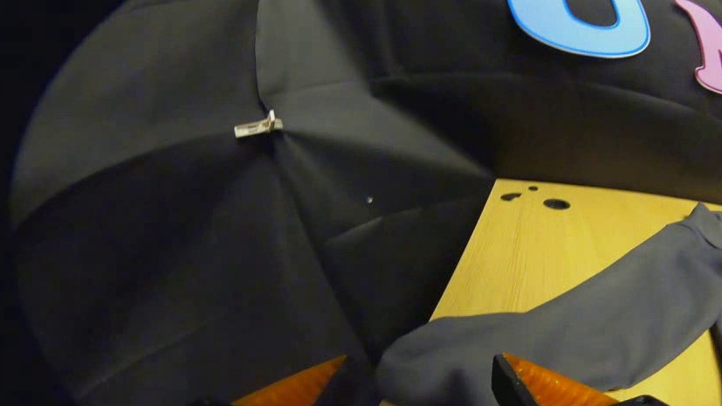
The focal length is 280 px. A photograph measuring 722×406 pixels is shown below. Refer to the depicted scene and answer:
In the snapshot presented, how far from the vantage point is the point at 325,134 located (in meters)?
0.564

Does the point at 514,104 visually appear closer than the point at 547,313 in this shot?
No

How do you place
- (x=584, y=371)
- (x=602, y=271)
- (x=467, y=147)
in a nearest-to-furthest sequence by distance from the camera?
(x=584, y=371) < (x=602, y=271) < (x=467, y=147)

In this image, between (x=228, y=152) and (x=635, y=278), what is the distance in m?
0.637

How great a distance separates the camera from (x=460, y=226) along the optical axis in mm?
631

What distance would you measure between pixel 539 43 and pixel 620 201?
1.276ft

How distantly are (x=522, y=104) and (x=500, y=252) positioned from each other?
34.7cm

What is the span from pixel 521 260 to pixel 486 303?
0.101m

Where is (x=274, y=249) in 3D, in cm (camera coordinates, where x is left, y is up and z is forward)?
(16.9, -9.5, 51.5)

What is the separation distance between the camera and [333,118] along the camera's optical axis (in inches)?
22.18

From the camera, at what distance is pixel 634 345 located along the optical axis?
0.122 metres

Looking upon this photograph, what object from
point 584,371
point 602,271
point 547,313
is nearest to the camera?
point 584,371

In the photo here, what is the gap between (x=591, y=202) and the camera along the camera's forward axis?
0.403 meters

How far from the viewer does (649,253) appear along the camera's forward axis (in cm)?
22.0

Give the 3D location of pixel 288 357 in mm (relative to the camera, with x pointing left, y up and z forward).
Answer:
(172, -355, 494)

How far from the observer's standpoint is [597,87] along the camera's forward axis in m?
0.342

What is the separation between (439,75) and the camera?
1.624ft

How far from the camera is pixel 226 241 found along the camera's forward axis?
458 mm

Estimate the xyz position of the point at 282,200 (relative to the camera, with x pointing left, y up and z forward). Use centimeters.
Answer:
(15.7, 0.9, 54.2)

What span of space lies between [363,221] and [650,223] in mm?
577

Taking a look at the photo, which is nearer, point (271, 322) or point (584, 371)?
point (584, 371)

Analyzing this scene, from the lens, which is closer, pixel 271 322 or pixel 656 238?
pixel 656 238

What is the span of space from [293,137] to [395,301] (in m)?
0.489
